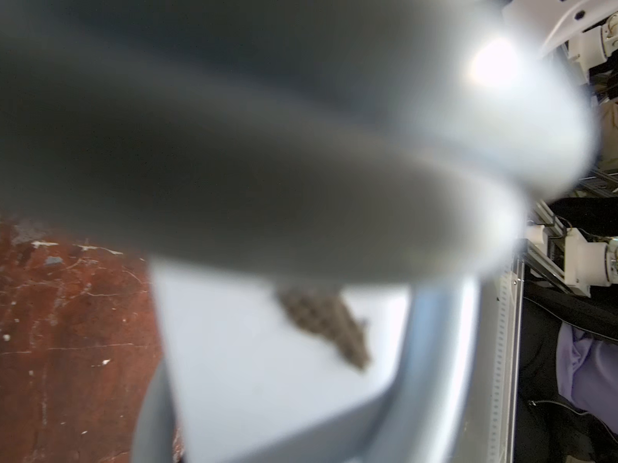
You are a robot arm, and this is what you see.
> Of the surface at 532,339 and the surface at 52,416, which one is farther from the camera?
the surface at 532,339
> From where this photo was taken, how far away is the surface at 23,333?
15.5 cm
> ok so the surface at 523,250 and the surface at 578,325, which one is further away from the camera in this shot
the surface at 578,325
> Distance of the surface at 39,255 from camera < 30 cm? Answer yes or no.
yes
